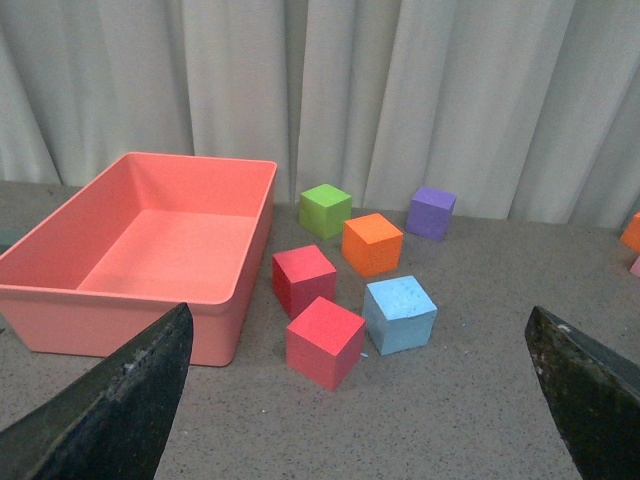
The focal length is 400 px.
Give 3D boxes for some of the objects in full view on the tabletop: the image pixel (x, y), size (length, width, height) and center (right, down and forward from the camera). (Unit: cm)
pink cube: [325, 341]; [6.4, 5.8, 6.0]; [0.6, 11.3, 41.6] cm

